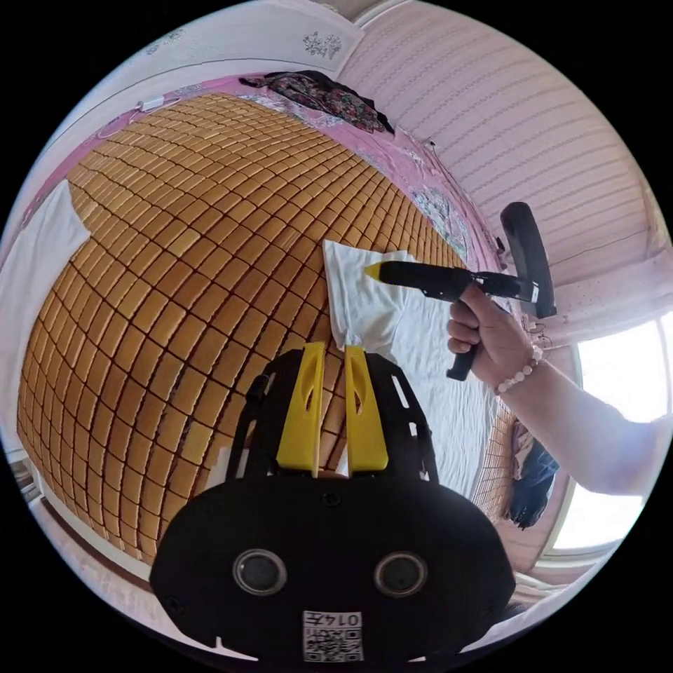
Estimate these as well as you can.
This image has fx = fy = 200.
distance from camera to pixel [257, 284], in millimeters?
Roughly 205 millimeters from the viewpoint.
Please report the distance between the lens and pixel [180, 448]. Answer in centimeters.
Looks like 13.4 centimeters.
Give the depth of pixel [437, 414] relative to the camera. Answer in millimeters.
Somewhere near 320 millimeters.
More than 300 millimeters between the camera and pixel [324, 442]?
no
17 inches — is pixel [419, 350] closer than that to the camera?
yes
